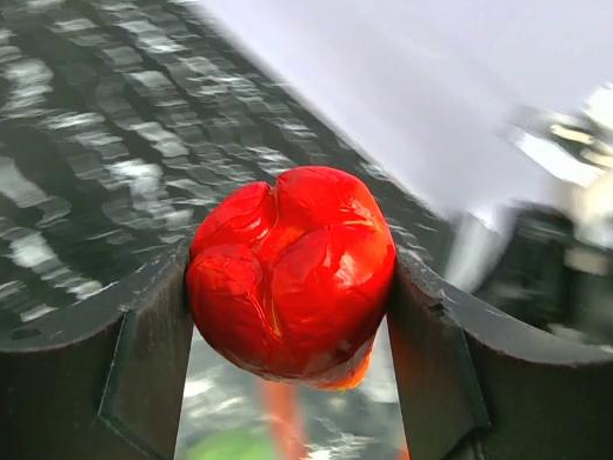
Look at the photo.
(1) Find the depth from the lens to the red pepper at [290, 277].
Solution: 112 mm.
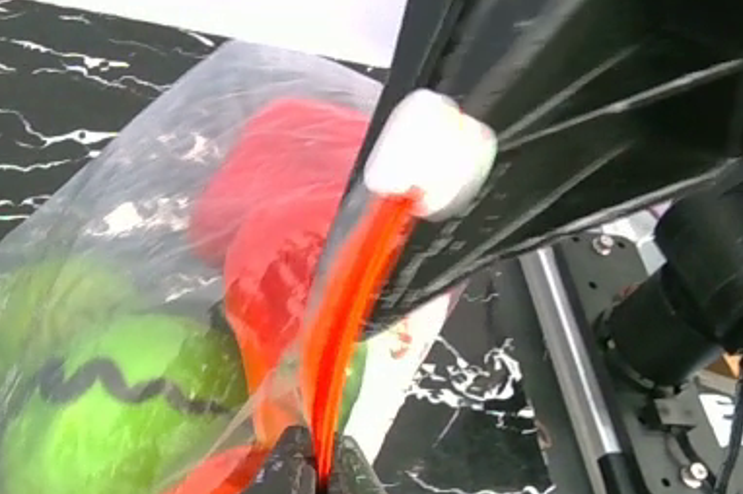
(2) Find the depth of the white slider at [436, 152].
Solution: 111 mm.
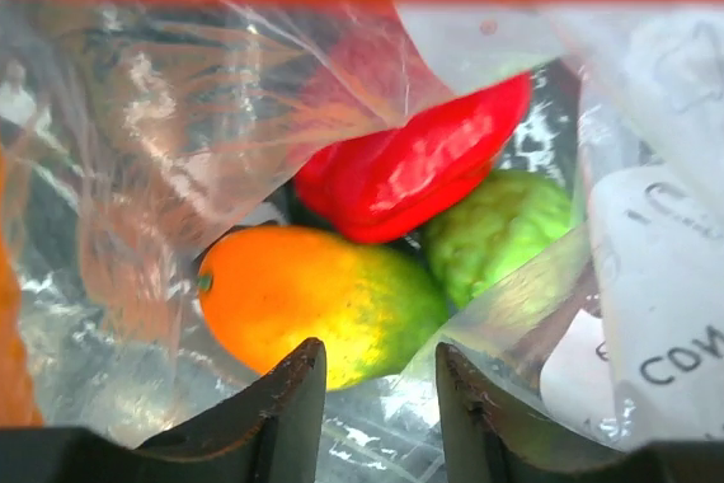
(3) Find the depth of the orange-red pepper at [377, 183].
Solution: 184 mm.
